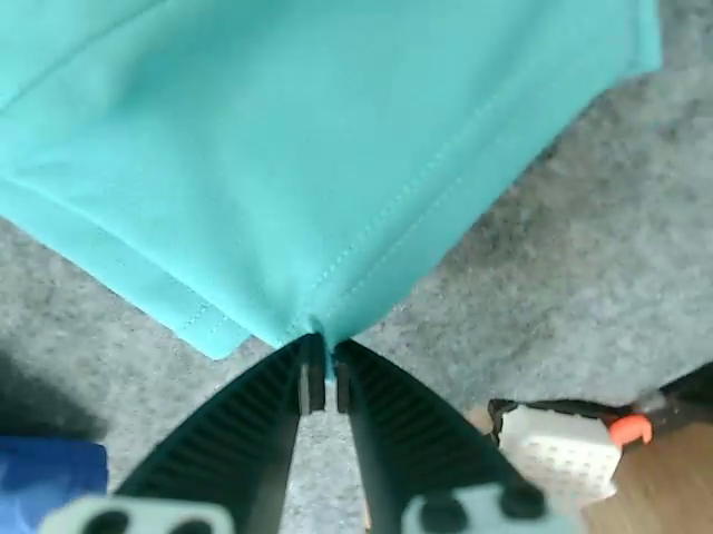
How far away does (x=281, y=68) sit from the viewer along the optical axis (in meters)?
0.11

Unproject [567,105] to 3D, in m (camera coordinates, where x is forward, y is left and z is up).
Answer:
(0.130, -0.055, 0.042)

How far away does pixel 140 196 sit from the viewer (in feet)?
0.41

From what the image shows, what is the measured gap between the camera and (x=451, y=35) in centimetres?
11.5

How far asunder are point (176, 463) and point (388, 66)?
0.306 feet

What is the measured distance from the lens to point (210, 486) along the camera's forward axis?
0.269 ft

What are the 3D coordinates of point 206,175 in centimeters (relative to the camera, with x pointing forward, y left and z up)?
(12.5, 3.7, 2.3)

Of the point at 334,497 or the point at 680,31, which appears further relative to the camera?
the point at 334,497

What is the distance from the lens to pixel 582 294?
0.592ft

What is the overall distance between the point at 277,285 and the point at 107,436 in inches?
3.97

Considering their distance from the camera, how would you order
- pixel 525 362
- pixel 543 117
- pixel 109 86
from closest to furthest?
1. pixel 109 86
2. pixel 543 117
3. pixel 525 362

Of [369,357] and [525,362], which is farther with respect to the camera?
[525,362]

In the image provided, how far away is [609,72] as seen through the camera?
128 millimetres

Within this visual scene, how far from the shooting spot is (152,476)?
0.272 ft

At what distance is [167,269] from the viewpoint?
138 mm

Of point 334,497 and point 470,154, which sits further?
point 334,497

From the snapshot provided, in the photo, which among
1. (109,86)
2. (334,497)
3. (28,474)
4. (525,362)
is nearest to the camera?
(109,86)

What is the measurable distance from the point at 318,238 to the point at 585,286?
0.10 metres

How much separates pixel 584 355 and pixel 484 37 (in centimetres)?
13.8

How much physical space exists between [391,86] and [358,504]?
200 millimetres

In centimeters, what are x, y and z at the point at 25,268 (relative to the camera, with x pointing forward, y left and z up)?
(14.0, 9.1, 0.0)

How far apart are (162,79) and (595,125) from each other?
0.11m

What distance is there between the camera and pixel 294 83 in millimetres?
115
